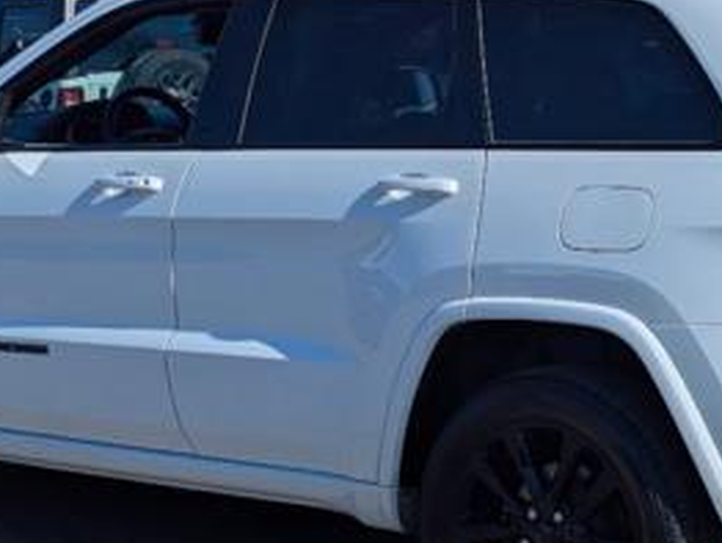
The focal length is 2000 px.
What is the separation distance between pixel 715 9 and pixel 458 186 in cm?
76

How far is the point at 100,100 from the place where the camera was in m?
6.03

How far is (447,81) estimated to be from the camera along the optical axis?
16.7 feet

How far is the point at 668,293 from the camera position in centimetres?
455

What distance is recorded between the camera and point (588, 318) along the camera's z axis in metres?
4.65

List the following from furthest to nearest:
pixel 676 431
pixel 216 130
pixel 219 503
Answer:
pixel 219 503 → pixel 216 130 → pixel 676 431

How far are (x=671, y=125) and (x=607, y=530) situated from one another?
976mm

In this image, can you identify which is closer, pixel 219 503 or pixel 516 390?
pixel 516 390

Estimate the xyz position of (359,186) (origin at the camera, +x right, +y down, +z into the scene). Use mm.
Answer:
(-3, -218, 5098)

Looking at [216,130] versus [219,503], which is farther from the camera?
[219,503]

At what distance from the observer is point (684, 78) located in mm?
4691

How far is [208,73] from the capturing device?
18.4 ft

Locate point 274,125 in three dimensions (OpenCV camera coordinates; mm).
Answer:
(-234, -394, 5393)

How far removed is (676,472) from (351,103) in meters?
1.35

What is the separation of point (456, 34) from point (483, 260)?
66 cm

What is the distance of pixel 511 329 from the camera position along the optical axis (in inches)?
194

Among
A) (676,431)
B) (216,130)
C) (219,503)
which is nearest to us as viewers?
(676,431)

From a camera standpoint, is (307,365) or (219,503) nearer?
(307,365)

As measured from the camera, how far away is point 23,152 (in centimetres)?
595

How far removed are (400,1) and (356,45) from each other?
0.17m

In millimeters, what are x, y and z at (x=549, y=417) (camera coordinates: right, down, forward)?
(450, 348, 4756)

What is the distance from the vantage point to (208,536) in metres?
6.50

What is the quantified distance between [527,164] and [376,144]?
49 centimetres
